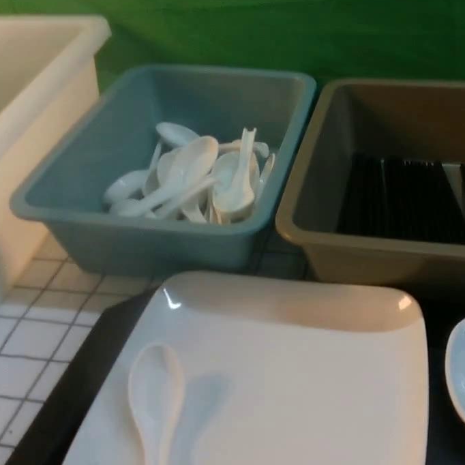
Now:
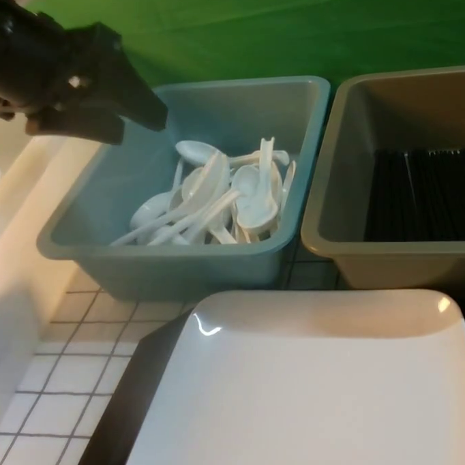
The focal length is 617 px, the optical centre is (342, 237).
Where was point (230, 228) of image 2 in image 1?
[205, 210]
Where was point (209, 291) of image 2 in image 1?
[177, 269]
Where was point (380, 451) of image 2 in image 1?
[332, 436]
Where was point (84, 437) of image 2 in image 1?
[38, 401]
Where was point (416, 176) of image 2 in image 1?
[390, 181]
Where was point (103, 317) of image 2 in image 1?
[67, 286]
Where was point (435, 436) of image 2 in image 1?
[385, 427]
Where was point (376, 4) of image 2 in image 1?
[369, 11]
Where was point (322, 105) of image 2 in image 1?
[306, 103]
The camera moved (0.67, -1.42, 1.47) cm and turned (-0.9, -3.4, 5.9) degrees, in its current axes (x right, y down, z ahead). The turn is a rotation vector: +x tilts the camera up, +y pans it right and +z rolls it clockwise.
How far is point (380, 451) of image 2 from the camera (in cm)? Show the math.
Same point in image 1: (332, 436)
Lens distortion: small
Without the rotation = (332, 436) rotated by (0.9, 3.4, -5.9) degrees = (388, 424)
Disparity in y = 424 - 451 = -27 px
Pixels from centre = 424 - 237 = 187 px
Depth = (focal length * move down - pixels from centre * move ahead) / disparity = (617 * (-1.42) - 187 * 1.47) / (-27) = (-876.14 - 274.89) / (-27) = -1151.03 / (-27) = 42.6 cm
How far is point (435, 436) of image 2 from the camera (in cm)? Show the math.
Same point in image 1: (385, 427)
Lens distortion: small
Without the rotation = (385, 427) rotated by (0.9, 3.4, -5.9) degrees = (441, 410)
Disparity in y = 410 - 436 = -26 px
Pixels from centre = 410 - 237 = 173 px
Depth = (focal length * move down - pixels from centre * move ahead) / disparity = (617 * (-1.42) - 173 * 1.47) / (-26) = (-876.14 - 254.31) / (-26) = -1130.45 / (-26) = 43.5 cm
